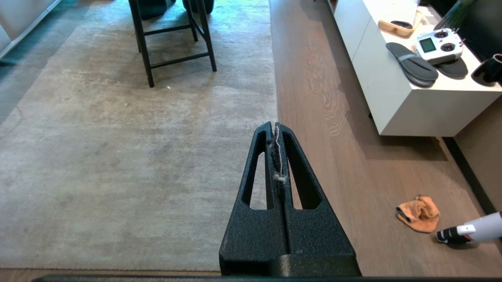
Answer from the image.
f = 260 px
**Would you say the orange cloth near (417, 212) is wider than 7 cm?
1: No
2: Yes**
2

